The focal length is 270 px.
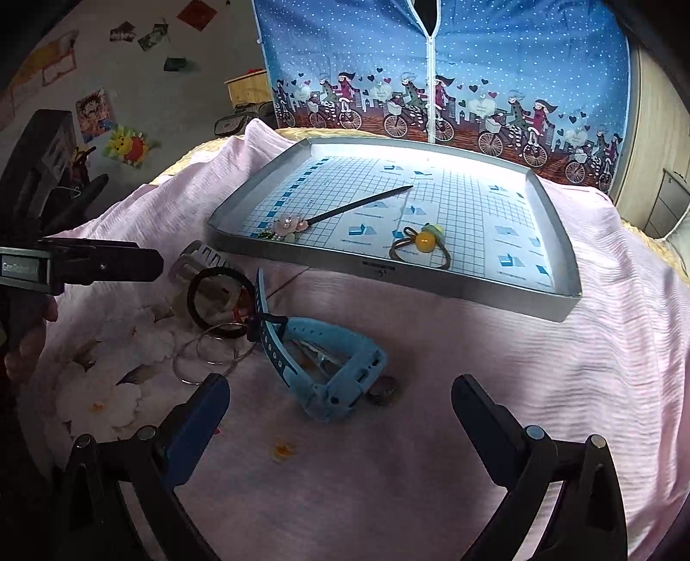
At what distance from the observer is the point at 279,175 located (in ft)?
1.082

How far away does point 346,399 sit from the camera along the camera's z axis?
0.121m

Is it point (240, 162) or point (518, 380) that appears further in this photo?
point (240, 162)

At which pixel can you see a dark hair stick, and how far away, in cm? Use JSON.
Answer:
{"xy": [345, 210], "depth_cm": 26.9}

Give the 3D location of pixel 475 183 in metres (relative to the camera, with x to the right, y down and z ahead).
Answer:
(0.176, -0.153, 0.291)

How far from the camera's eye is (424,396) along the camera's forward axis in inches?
5.65

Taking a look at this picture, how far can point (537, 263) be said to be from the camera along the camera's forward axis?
201mm

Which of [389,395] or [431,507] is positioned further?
[389,395]

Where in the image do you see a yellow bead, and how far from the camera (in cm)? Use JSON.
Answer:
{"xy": [424, 241], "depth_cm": 21.4}

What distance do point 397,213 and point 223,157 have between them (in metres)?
0.309

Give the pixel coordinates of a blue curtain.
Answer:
[453,64]

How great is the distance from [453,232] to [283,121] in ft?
4.069

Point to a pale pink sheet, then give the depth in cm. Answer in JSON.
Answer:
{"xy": [495, 367], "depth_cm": 14.8}

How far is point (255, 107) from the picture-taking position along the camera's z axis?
1053 mm

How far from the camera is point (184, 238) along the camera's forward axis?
0.833 ft

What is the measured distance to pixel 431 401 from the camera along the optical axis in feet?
0.461

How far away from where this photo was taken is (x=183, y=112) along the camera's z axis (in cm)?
142.9

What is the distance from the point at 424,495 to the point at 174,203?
416mm

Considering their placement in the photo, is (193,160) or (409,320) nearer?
(409,320)

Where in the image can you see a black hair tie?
[222, 297]

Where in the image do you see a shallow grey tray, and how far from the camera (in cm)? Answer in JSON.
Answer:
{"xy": [431, 283], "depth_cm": 18.3}

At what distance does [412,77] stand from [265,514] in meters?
1.072

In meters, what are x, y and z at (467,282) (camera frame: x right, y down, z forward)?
(0.087, -0.013, 0.168)
